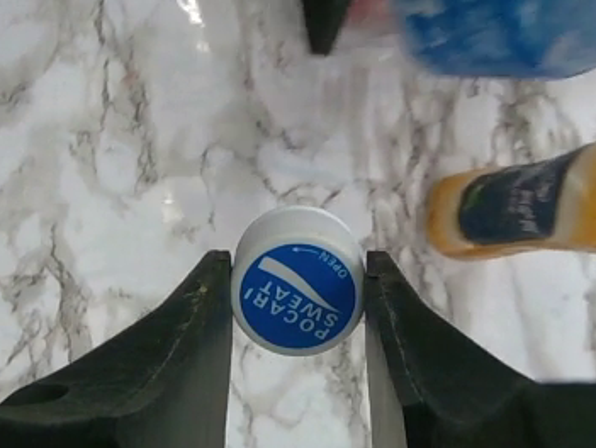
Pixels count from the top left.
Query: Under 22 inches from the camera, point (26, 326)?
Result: yes
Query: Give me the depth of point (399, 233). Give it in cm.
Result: 49.2
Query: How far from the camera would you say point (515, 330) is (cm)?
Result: 51.9
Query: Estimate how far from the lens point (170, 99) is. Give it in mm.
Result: 445
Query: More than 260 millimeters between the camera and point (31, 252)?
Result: yes
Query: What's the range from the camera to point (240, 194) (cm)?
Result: 45.6
